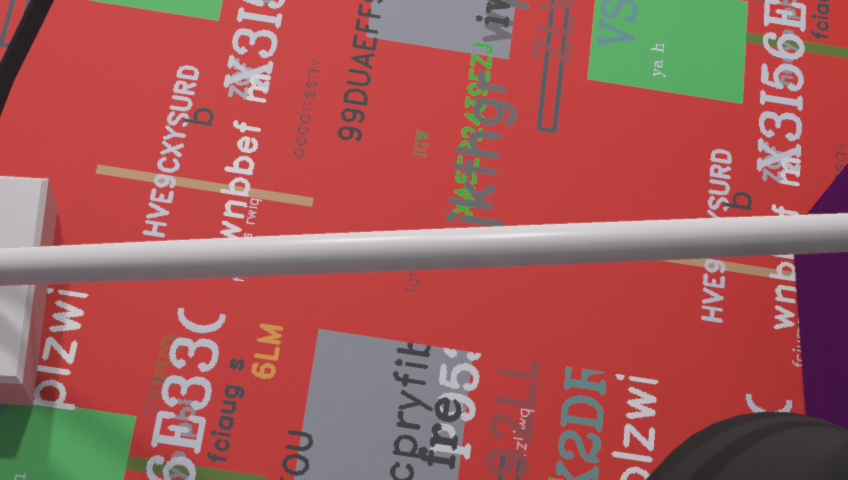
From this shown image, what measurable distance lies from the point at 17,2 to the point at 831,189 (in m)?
0.317

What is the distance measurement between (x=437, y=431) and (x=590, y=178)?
0.118m

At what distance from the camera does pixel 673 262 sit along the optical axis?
59.1 centimetres

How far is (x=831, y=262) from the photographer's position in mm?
552

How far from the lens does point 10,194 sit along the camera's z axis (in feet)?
1.788

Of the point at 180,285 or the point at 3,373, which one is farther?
the point at 180,285

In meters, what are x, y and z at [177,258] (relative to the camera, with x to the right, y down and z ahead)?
(-0.054, 0.004, 0.341)

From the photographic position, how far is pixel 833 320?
1.792 feet

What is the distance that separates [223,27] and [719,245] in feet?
1.049

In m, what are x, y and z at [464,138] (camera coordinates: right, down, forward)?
(0.016, -0.039, 0.603)

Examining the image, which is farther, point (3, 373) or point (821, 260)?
point (821, 260)

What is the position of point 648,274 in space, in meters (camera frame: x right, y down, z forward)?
(0.085, 0.013, 0.588)

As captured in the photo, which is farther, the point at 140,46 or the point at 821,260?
the point at 140,46

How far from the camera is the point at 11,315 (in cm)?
52.8

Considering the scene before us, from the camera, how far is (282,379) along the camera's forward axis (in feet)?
1.834

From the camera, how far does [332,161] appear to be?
59.4 centimetres

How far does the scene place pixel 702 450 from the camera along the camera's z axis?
0.357m

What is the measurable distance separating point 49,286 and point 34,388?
0.130 ft

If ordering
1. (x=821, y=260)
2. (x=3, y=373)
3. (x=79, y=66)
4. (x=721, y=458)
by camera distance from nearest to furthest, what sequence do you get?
(x=721, y=458), (x=3, y=373), (x=821, y=260), (x=79, y=66)

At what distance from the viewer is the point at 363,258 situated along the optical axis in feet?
1.089

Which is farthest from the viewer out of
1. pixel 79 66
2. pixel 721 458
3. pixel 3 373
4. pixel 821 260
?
pixel 79 66

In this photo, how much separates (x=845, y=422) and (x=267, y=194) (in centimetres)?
22.4

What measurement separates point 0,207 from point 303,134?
0.389 feet
